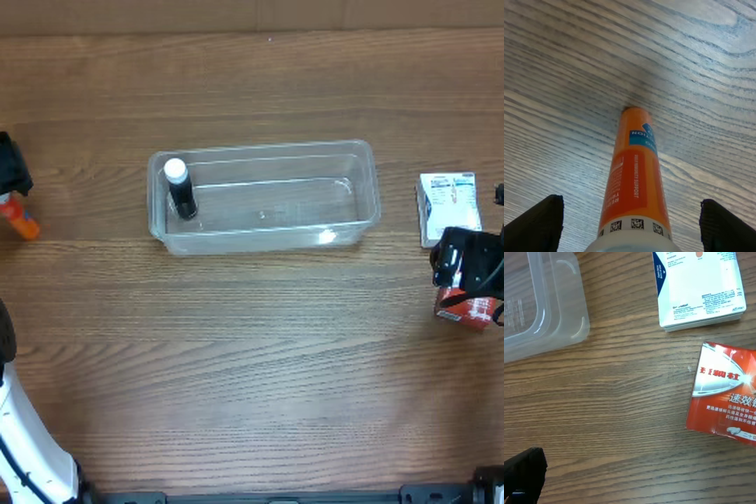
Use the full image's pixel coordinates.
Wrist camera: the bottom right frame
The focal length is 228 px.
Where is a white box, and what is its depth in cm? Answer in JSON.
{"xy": [698, 283], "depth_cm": 21.0}
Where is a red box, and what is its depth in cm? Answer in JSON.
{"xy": [732, 395], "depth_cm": 21.0}
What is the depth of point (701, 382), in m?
0.216
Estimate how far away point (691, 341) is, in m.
0.250
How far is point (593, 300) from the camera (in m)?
0.276
